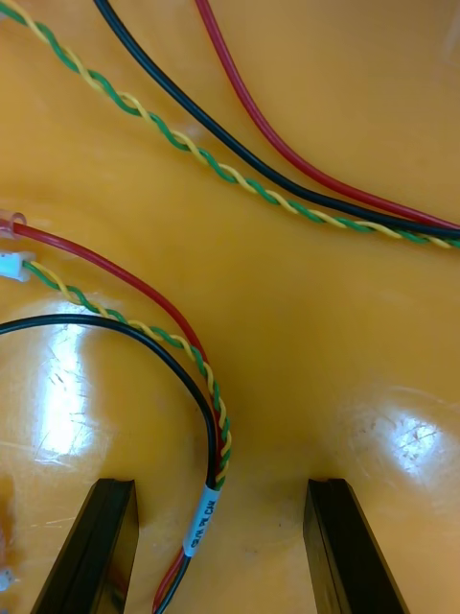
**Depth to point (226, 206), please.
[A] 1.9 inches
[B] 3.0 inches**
[B] 3.0 inches

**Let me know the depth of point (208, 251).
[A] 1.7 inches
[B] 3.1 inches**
[B] 3.1 inches

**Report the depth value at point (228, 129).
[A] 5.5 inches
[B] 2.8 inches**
[B] 2.8 inches

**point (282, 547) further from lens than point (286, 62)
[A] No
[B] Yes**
[B] Yes

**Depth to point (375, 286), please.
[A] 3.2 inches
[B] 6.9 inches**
[A] 3.2 inches

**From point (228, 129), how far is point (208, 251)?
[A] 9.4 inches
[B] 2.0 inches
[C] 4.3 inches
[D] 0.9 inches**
[D] 0.9 inches

